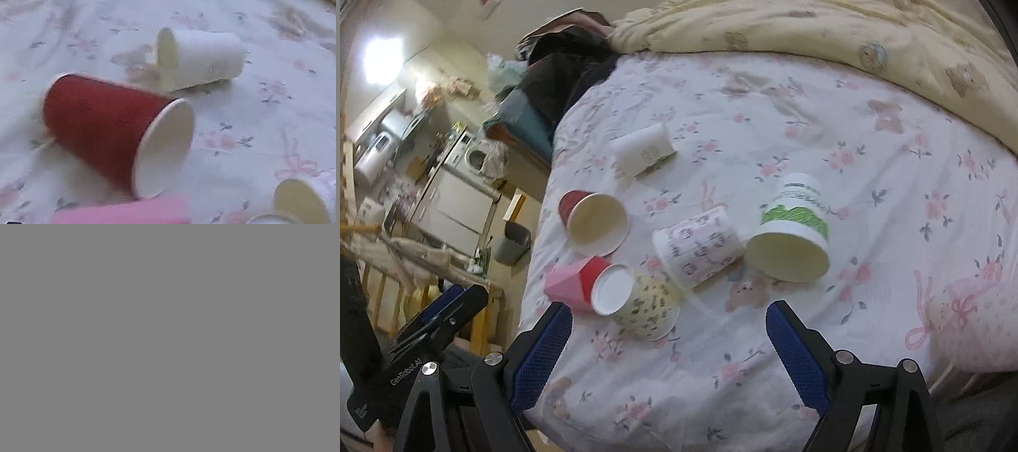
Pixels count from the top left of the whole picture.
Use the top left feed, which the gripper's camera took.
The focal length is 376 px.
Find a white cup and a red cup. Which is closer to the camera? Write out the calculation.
White cup: pixel (201, 57), depth ≈ 37.5 cm
Red cup: pixel (116, 138), depth ≈ 28.0 cm
Compare the depths: 28.0 < 37.5
Answer: red cup
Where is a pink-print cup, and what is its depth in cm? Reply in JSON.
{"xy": [332, 199], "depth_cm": 26.0}
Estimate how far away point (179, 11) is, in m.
0.519
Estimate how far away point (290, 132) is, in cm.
38.4
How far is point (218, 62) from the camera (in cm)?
38.7
